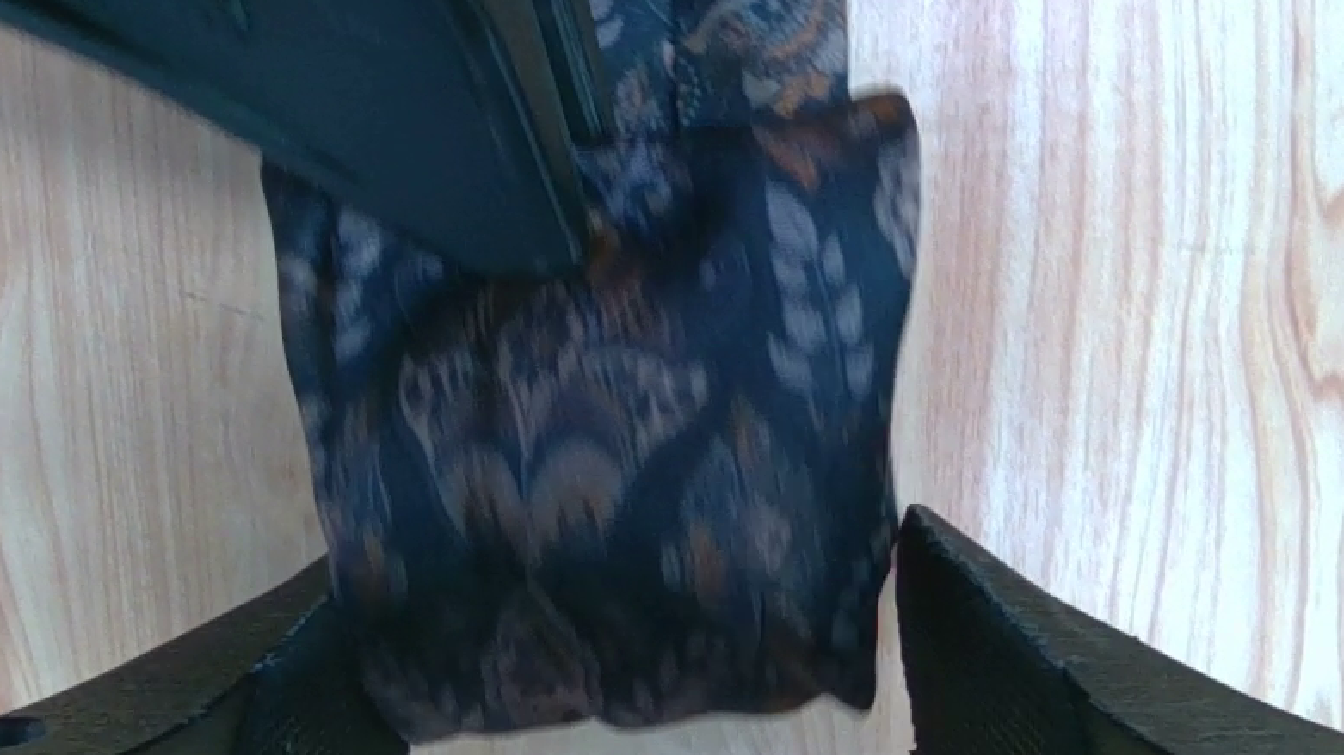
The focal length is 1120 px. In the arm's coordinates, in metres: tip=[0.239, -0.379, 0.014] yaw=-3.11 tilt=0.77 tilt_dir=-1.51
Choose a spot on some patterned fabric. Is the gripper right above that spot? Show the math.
Patterned fabric: at (598, 434)
Going straight down, the gripper lands at: (665, 538)
Error right in the image ≈ -0.005 m
Error up in the image ≈ 0.020 m
Image right, in the arm's axes = (cos(yaw), sin(yaw)) = (cos(-3.11), sin(-3.11)) = (-1.000, -0.032)
Image up, in the arm's axes = (-sin(yaw), cos(yaw)) = (0.032, -1.000)
Move = error right × image right + error up × image up = -0.005 × (-1.000, -0.032) + 0.020 × (0.032, -1.000) = (0.006, -0.020) m
Target = tip + move = (0.239, -0.379) + (0.006, -0.020) = (0.245, -0.399) m
Length of the move = √(0.006² + (-0.020)²) = 0.021 m
Lined up (within 0.02 m)? 0.021 ≥ 0.02, so no
